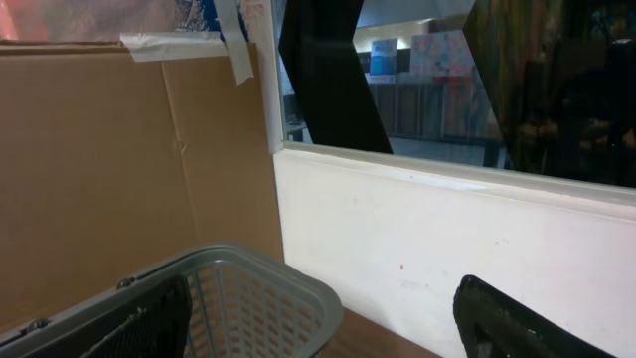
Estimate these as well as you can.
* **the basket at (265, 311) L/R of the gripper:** Left
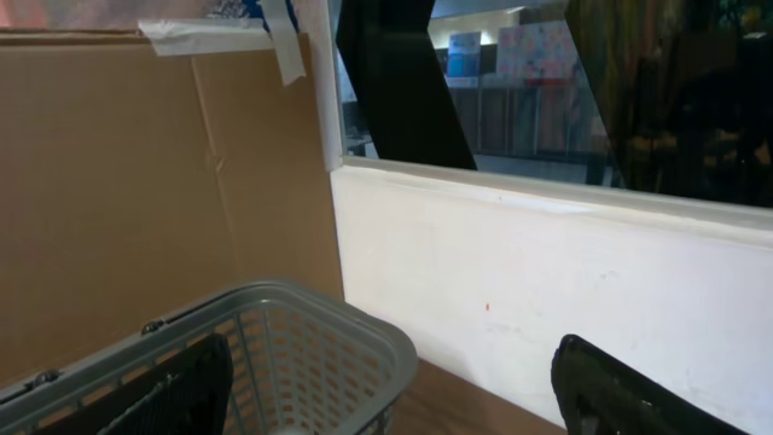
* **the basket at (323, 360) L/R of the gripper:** Left
